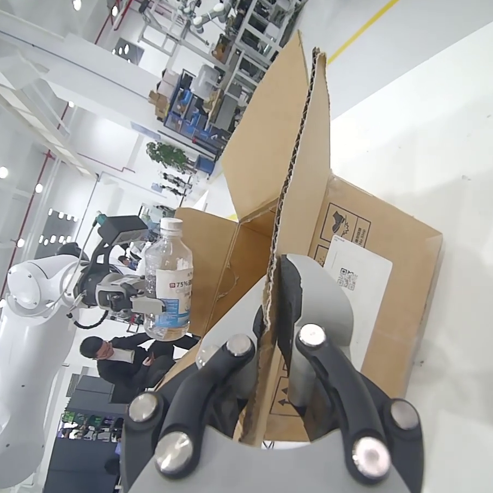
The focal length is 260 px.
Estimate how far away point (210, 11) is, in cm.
365.7
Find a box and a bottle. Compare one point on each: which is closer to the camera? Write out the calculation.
Box: at (393, 241), depth ≈ 22.1 cm
Bottle: at (168, 259), depth ≈ 34.7 cm
Compare the depths: 22.1 < 34.7
Closer to the camera: box
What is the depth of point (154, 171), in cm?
598.0
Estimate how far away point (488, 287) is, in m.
0.236
